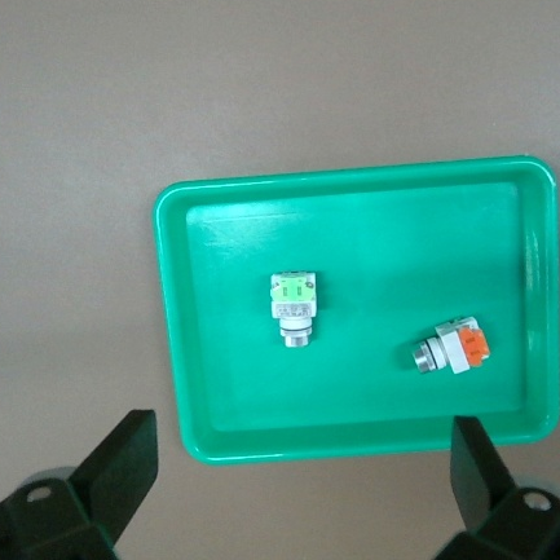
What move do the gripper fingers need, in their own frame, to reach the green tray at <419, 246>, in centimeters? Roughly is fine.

Right: 8 centimetres, up: 5 centimetres, forward: 29 centimetres

